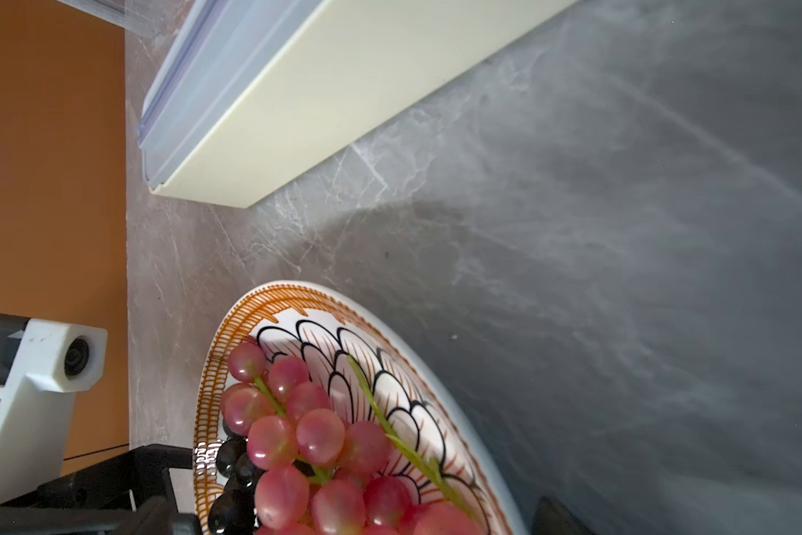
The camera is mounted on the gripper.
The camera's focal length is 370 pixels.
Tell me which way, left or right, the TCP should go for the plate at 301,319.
Left.
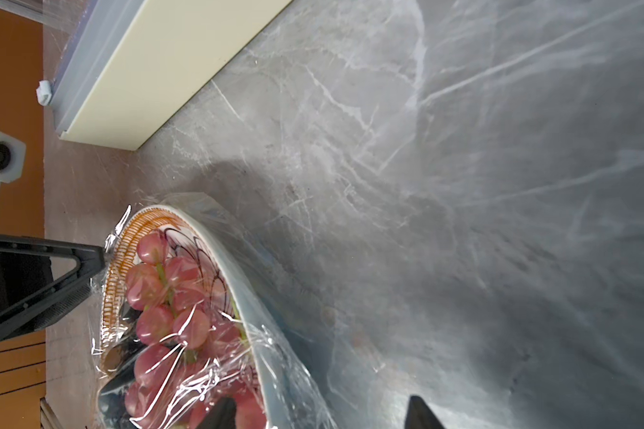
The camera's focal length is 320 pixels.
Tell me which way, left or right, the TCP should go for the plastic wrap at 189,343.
Left.
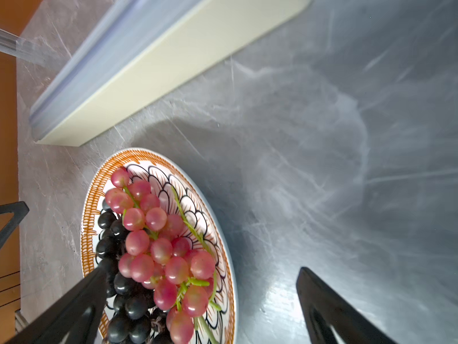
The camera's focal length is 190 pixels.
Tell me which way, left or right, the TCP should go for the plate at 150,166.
Left.
